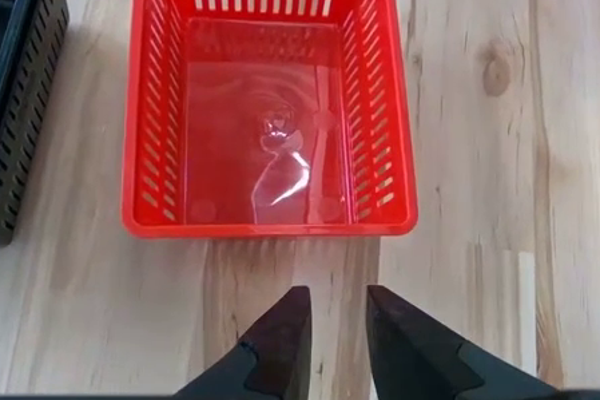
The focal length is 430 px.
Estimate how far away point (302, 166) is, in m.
0.231
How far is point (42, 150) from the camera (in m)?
0.217
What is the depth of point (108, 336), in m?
0.200
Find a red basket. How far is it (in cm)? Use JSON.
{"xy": [269, 154], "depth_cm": 23.0}
